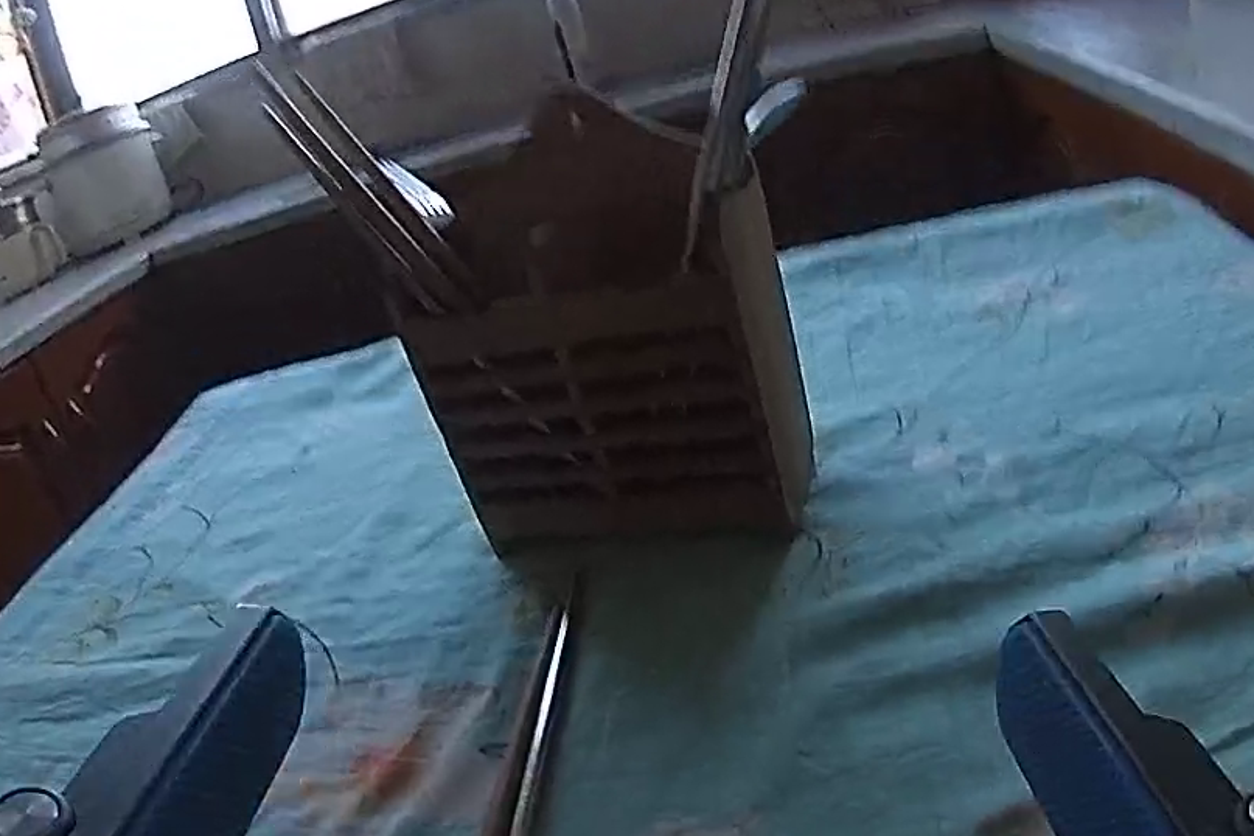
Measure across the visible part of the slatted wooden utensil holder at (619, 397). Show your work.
Actual size ≈ 17.8 cm
Edges: (549, 97), (635, 533)
Size in the image = √((635 - 549)² + (533 - 97)²) = 444 px
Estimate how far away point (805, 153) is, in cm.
133.0
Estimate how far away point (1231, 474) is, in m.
0.301
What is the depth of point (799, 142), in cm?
132.5
